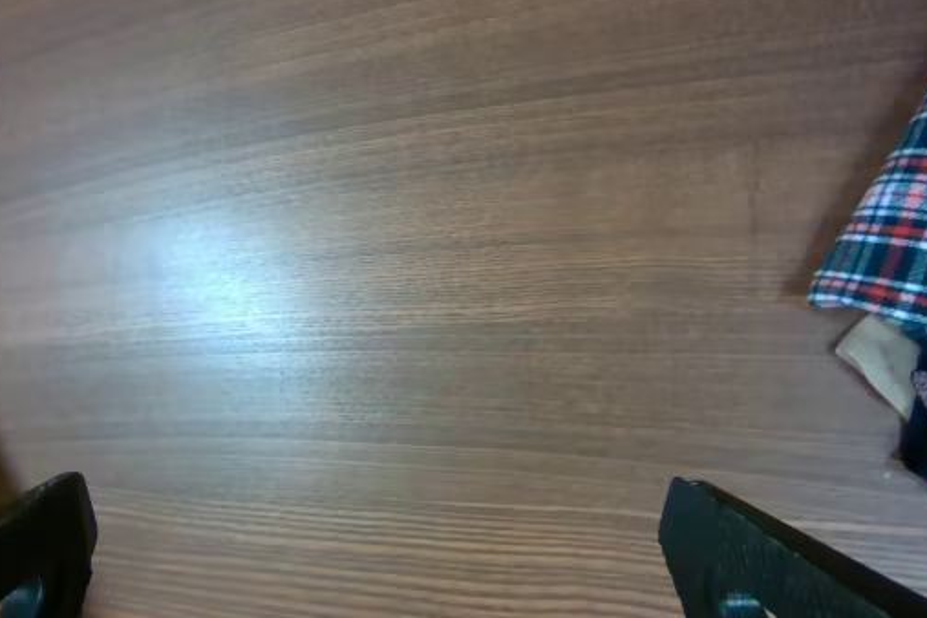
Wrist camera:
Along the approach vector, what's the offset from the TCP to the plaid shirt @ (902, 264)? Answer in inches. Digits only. 8.3
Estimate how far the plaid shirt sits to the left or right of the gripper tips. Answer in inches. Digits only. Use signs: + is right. +10.4
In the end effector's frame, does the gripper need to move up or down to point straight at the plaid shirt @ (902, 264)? down
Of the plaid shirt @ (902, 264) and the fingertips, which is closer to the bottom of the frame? the fingertips
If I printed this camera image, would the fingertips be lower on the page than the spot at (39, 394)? yes
